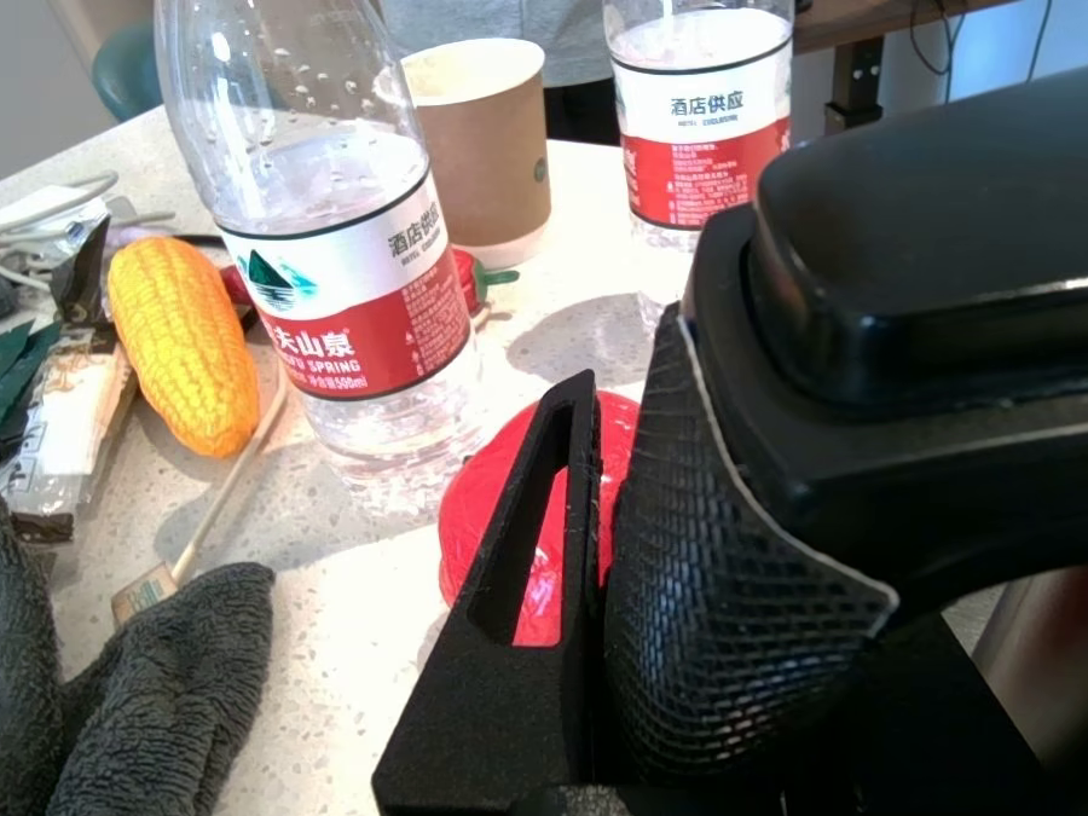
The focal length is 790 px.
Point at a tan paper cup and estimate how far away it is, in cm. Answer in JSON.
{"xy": [486, 145], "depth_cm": 36.5}
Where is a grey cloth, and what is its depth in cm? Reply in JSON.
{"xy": [7, 701], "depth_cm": 21.0}
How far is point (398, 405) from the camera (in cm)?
25.0
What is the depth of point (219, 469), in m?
0.319
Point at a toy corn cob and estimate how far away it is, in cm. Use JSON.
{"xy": [183, 343], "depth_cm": 31.9}
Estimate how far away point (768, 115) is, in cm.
27.3
